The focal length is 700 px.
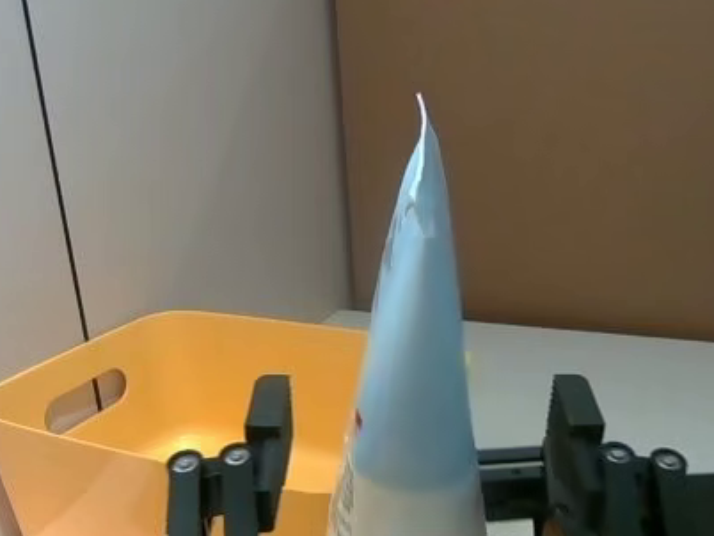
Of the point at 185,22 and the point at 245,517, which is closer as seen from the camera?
the point at 245,517

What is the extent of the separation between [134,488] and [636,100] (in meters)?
0.601

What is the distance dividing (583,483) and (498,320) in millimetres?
723

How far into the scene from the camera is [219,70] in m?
0.682

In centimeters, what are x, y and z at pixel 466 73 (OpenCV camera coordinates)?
(12.5, -22.2, 79.2)

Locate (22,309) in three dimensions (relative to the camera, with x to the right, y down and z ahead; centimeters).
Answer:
(-23.4, 2.9, 50.1)

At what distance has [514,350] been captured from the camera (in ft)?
2.552

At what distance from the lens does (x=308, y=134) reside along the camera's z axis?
33.47 inches

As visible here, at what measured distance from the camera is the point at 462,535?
0.598 feet

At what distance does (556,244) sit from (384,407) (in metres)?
0.662

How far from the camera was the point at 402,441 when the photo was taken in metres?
0.179

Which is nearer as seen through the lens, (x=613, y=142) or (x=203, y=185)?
(x=203, y=185)

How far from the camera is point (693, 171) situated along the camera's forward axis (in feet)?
2.310

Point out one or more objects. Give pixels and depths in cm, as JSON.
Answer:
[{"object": "brown board", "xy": [631, 105], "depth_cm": 71.5}]

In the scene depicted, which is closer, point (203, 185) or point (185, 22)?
point (185, 22)

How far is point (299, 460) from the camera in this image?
1.920ft

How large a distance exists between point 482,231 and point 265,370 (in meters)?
0.360

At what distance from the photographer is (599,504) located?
151 millimetres
